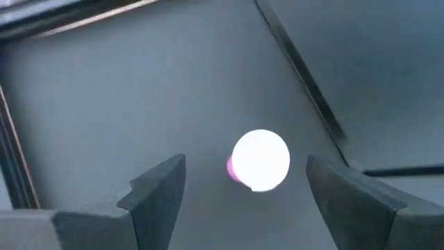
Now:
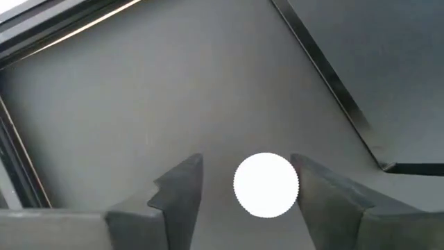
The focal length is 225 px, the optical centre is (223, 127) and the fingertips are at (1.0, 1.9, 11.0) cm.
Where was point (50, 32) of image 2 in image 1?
[57, 20]
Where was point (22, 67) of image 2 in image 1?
[25, 50]
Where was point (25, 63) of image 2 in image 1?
[28, 47]
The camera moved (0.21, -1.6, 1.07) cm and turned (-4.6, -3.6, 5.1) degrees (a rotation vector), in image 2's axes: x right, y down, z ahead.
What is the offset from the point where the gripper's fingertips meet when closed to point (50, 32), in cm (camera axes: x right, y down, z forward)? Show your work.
In image 1: (57, 20)
Lens distortion: small
Corrected for the turn = (57, 20) rotated by (4.6, 3.6, -5.1) degrees = (63, 17)
Disparity in y = 17 - 32 = -15 px
Pixels from centre = 17 - 127 = -110 px
Depth = (focal length * move down - pixels from centre * move ahead) / disparity = (225 * (-1.6) - (-110) * 1.07) / (-15) = (-360 - (-117.7)) / (-15) = -242.3 / (-15) = 16.2 cm
Right of the camera = (x - centre x) * depth / focal length = (50 - 223) * 16.2 / 225 = -12.5 cm
Down from the camera = (y - centre y) * depth / focal length = (32 - 127) * 16.2 / 225 = -6.8 cm
From the fingertips = (right, down, depth) - fingertips = (-12.5, -6.8, 16.2) - (1.0, 1.9, 11.0) = (-13.5, -8.7, 5.2) cm
Between the fingers? no
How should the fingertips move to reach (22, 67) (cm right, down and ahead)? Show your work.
In image 1: (25, 50)
Lens distortion: small
Corrected for the turn = (25, 50) rotated by (4.6, 3.6, -5.1) degrees = (37, 51)
Disparity in y = 51 - 67 = -16 px
Pixels from centre = 51 - 127 = -76 px
Depth = (focal length * move down - pixels from centre * move ahead) / disparity = (225 * (-1.6) - (-76) * 1.07) / (-16) = (-360 - (-81.32)) / (-16) = -278.68 / (-16) = 17.4 cm
Right of the camera: about -15.8 cm
Down from the camera: about -4.7 cm
From the fingertips = (right, down, depth) - fingertips = (-15.8, -4.7, 17.4) - (1.0, 1.9, 11.0) = (-16.8, -6.6, 6.4) cm
Between the fingers? no
